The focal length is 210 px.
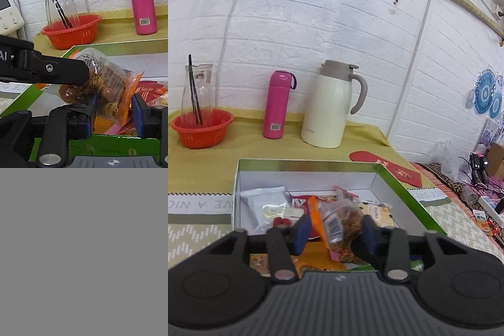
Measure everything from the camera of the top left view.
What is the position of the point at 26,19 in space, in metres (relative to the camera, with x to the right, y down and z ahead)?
(-0.238, -0.248, 0.813)

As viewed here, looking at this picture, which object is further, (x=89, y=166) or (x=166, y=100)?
(x=166, y=100)

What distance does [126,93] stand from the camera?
0.510 feet

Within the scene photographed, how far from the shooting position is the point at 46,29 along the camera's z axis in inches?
25.22

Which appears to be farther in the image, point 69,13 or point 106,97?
point 69,13

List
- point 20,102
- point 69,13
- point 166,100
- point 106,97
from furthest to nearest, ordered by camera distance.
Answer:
point 69,13, point 20,102, point 166,100, point 106,97

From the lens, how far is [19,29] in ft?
2.709

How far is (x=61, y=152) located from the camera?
2.67 inches

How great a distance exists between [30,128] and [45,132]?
0.016 metres

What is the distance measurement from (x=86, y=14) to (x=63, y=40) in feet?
0.574

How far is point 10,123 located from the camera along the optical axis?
9.0cm

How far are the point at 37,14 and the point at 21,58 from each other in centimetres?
74.5

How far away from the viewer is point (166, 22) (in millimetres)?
584

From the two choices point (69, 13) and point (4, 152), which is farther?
point (69, 13)

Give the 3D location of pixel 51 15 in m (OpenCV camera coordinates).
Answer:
(-0.099, -0.195, 0.597)

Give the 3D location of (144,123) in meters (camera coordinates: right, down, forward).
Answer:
(0.027, 0.019, 0.096)

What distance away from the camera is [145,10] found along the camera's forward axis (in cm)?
53.9

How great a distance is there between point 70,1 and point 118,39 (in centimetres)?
17.8

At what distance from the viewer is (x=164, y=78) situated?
0.335 meters

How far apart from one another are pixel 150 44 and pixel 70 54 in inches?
5.32

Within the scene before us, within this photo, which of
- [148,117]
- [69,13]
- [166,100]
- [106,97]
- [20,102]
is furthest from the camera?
[69,13]

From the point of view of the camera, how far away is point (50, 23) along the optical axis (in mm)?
617

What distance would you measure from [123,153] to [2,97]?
1.073 ft
